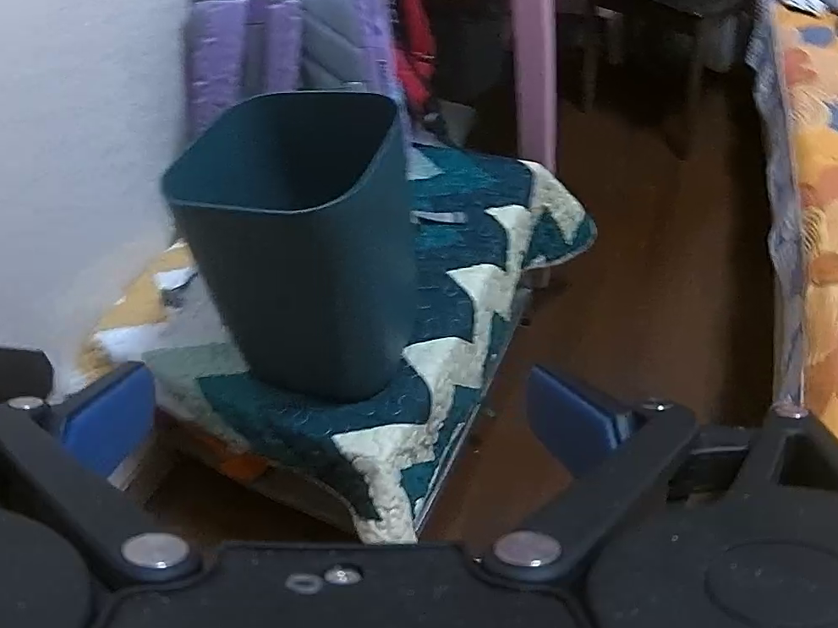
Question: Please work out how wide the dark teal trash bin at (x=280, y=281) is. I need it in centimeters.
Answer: I'd estimate 22.6 cm.

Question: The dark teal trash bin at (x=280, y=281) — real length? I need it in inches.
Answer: 13.8 in, roughly.

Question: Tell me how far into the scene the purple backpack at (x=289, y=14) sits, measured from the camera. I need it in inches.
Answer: Estimated at 32.4 in.

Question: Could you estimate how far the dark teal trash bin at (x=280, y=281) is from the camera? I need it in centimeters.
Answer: Roughly 59.1 cm.

